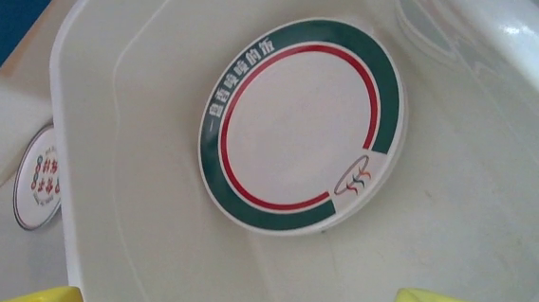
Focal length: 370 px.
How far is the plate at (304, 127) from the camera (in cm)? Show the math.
Actual span ~ 17.5 cm
Edge pixels: (252, 229), (354, 26)
Apparent span = sqrt((354 - 252)**2 + (229 - 26)**2) = 227 px
Depth = focal length * actual span / apparent span = 370 * 17.5 / 227 = 28.5 cm
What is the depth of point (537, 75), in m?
0.098
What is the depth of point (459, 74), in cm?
27.2
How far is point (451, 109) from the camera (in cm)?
27.1
